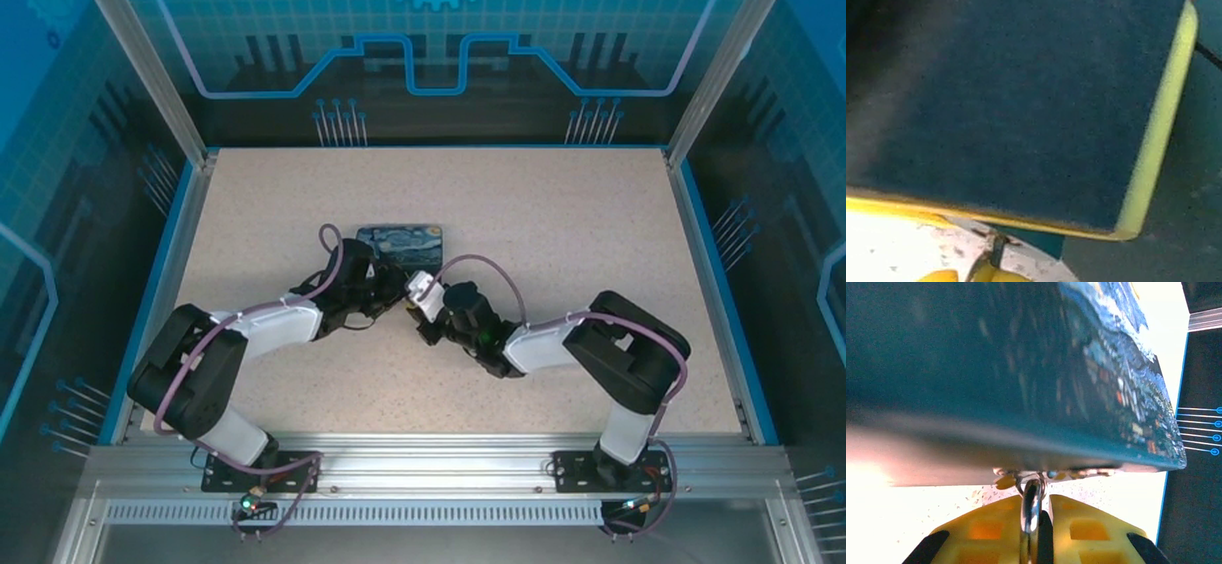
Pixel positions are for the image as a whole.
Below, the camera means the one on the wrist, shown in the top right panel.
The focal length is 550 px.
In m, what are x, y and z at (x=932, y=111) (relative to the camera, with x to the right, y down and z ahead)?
(-0.008, -0.002, 0.043)

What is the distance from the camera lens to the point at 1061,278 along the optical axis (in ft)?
0.58

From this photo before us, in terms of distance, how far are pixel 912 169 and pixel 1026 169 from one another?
1.3 cm

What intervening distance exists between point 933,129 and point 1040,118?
1.4cm

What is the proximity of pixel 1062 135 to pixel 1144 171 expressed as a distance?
16mm

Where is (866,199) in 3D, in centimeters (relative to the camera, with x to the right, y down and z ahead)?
(-1.3, 0.5, 4.1)

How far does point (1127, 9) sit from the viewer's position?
0.218 feet

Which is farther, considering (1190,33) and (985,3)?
(1190,33)

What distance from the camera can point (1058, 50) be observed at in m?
0.06

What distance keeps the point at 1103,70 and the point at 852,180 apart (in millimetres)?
33

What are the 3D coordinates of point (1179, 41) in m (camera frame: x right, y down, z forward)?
(0.019, -0.014, 0.076)

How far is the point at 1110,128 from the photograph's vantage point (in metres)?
0.06

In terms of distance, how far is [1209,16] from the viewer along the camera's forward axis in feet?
0.32

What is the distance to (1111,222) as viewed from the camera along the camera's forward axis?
63mm

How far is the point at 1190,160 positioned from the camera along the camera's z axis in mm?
112

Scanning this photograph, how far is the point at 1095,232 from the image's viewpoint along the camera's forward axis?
0.202ft

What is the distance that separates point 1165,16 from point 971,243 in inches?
4.73

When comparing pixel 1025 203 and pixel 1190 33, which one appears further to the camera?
pixel 1190 33

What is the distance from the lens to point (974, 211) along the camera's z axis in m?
0.05
